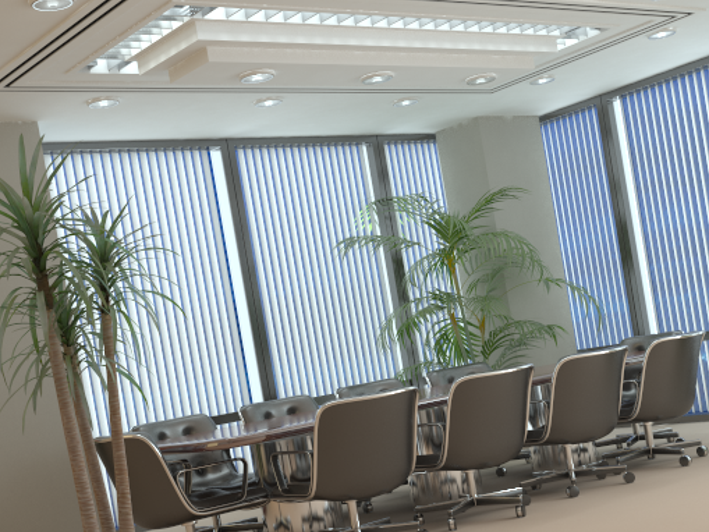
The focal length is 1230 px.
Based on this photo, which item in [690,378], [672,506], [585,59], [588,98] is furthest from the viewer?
[588,98]

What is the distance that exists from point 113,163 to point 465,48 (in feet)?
10.4

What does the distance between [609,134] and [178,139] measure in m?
3.88

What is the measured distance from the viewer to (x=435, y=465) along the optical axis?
22.7 ft

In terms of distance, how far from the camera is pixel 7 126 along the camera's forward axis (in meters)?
8.61

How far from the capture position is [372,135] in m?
11.4

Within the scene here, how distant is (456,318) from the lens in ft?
35.8

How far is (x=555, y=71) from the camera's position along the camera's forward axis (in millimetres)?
9935

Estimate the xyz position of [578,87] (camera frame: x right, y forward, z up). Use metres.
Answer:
(1.94, 10.74, 1.53)

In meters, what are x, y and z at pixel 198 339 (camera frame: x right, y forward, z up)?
(-1.27, 10.07, -0.60)

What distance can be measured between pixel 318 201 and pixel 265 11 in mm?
3910

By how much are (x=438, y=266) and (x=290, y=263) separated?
5.56ft

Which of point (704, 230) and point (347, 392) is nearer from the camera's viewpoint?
point (347, 392)

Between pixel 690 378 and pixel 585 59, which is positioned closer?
pixel 690 378

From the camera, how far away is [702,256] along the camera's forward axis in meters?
10.7

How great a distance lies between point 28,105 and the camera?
825 cm

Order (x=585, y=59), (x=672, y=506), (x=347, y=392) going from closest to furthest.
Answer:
(x=672, y=506), (x=347, y=392), (x=585, y=59)

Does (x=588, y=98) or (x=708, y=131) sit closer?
(x=708, y=131)

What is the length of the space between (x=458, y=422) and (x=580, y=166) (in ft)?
18.0

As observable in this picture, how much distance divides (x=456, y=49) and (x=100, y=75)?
2288 mm

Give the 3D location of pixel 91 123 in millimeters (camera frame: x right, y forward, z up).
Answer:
(-1897, 9068, 1018)

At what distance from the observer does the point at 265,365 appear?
10298 mm

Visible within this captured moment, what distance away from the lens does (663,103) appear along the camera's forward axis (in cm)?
1090
